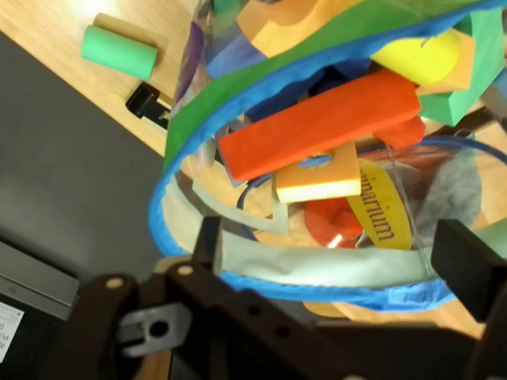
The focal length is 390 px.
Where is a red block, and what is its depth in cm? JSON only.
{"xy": [320, 126], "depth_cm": 29.6}
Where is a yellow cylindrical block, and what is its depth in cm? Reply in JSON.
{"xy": [421, 57], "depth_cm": 26.3}
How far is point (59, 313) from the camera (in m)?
2.207
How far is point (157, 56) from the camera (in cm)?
44.5
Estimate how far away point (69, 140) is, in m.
1.709
